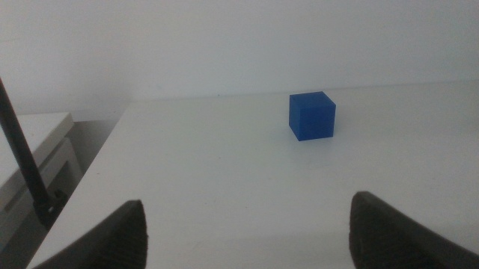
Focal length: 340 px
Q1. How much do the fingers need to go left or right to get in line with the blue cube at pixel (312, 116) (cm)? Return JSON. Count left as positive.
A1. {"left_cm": -10}

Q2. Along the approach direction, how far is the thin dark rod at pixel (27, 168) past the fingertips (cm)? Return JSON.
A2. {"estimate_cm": 31}

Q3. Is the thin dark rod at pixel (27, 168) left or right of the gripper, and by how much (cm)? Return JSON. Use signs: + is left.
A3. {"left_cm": 29}

